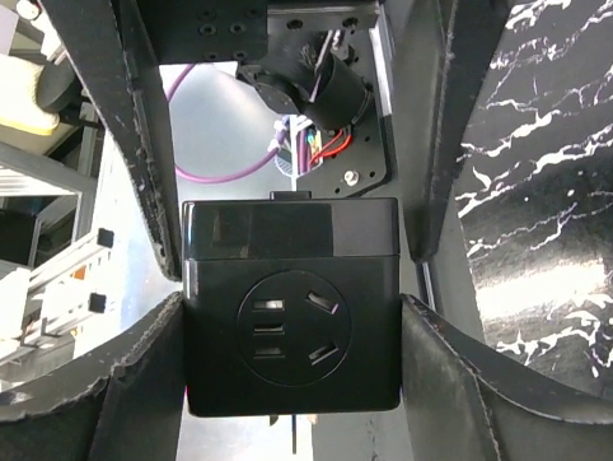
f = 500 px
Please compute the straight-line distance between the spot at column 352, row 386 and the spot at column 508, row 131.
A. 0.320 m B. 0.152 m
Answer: A.
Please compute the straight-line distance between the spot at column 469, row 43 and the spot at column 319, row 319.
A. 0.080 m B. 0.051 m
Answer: A.
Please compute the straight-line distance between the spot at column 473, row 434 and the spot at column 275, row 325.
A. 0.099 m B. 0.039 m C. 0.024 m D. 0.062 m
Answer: D.
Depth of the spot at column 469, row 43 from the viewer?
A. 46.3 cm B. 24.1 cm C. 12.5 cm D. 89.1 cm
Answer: C.
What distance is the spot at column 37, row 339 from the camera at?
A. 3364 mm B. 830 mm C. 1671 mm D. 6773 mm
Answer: B.
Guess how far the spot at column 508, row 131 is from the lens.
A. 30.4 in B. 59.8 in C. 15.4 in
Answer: C.
